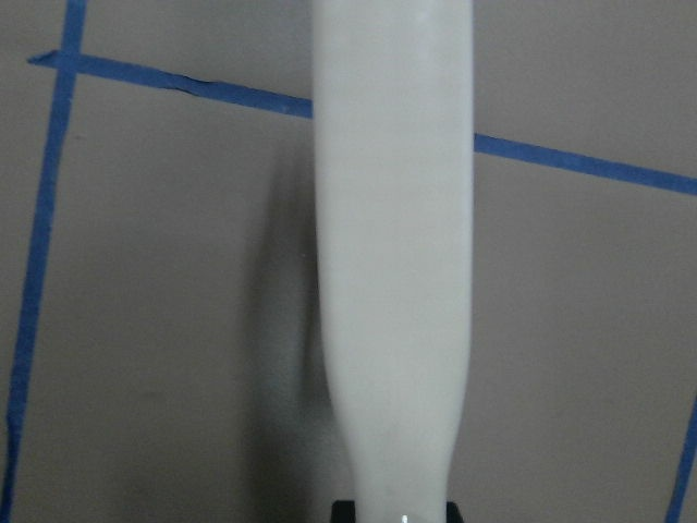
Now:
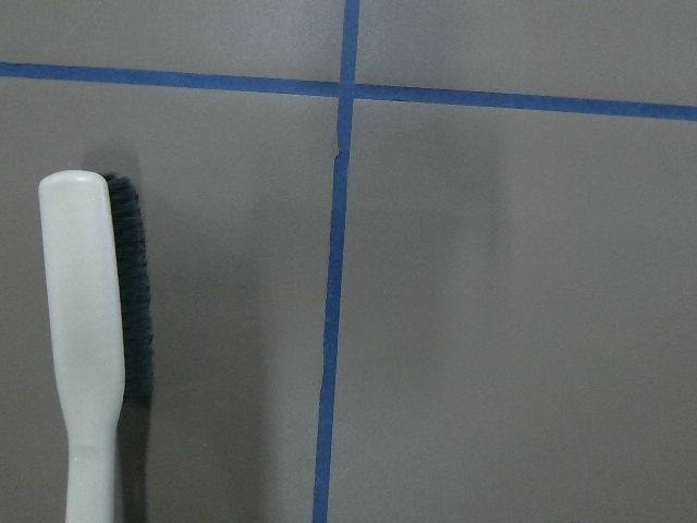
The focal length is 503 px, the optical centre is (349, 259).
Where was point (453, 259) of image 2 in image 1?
out of view
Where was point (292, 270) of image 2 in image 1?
[650, 383]
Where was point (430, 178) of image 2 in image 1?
out of view
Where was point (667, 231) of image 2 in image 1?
out of view
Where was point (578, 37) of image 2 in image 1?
out of view
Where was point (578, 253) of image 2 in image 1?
out of view
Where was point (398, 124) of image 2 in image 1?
out of view
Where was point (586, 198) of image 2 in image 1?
out of view
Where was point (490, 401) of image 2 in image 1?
out of view
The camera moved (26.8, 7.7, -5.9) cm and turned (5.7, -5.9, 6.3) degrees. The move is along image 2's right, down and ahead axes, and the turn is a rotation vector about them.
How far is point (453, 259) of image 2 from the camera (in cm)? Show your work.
Same point in image 1: out of view, so can't triangulate
Estimated depth ≈ 34.7 cm
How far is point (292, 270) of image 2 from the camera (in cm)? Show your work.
Same point in image 1: (650, 383)
Lens distortion: small
With the camera's turn undone = (650, 383) rotated by (-5.7, 5.9, -6.3) degrees = (752, 408)
Shift in x = 752 - 292 = 460 px
Pixels from centre = 752 - 349 = 403 px
Depth = (focal length × move right - pixels from centre × move ahead) / shift = (503 × 26.8 - 403 × (-5.9)) / 460 = (13480.4 - (-2377.7)) / 460 = 15858.1 / 460 = 34.5 cm
